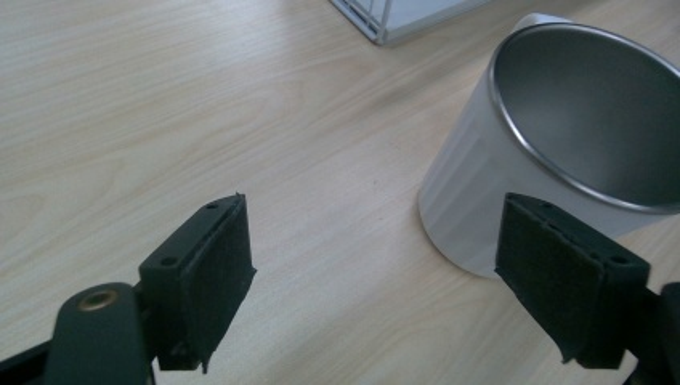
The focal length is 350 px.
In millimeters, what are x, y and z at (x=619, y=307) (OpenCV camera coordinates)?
(52, 21, 65)

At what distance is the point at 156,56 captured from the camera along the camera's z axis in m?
0.24

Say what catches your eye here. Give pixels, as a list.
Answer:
- mug (552, 135)

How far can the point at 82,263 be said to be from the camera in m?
0.17

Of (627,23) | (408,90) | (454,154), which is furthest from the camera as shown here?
(627,23)

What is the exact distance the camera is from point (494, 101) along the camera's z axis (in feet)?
0.39

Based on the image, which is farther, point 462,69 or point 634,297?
point 462,69

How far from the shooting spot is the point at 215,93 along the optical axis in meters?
0.23

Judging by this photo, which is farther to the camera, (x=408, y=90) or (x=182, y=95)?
(x=408, y=90)

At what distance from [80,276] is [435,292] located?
182 millimetres

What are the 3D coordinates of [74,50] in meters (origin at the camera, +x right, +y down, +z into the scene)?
(-0.183, -0.098, 0.238)

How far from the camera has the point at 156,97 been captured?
0.23 metres

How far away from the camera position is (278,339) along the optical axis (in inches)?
6.68

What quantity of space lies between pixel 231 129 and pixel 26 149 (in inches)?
4.55

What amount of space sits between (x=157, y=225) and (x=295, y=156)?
87 millimetres

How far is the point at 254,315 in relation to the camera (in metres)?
0.17

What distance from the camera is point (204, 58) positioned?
248 mm

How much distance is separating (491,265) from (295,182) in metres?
0.12
